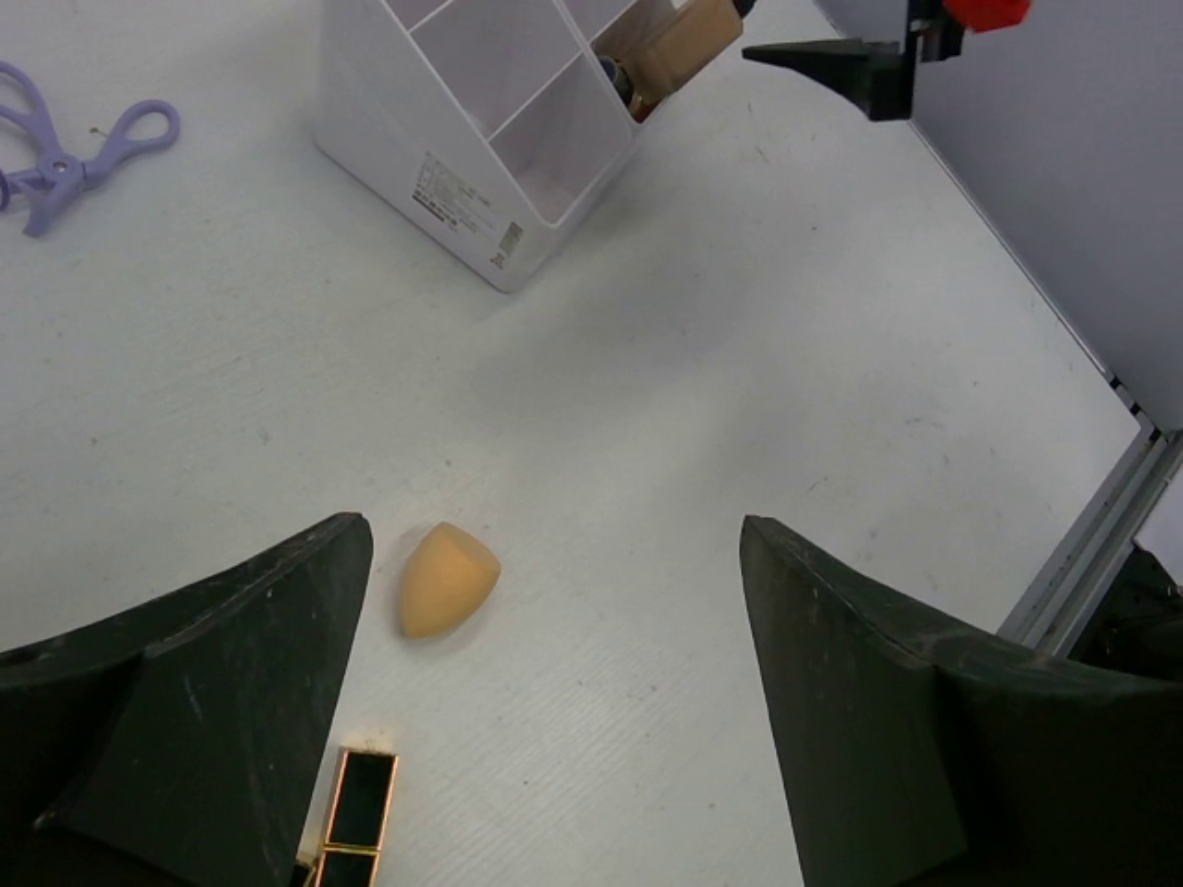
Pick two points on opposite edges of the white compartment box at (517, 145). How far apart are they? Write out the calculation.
Actual size ≈ 17.3 cm
Edges: (320, 145), (633, 145)
Size in pixels = 633 - 320 = 313 px
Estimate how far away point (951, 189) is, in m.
0.636
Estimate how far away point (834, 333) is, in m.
0.519
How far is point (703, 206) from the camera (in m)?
0.511
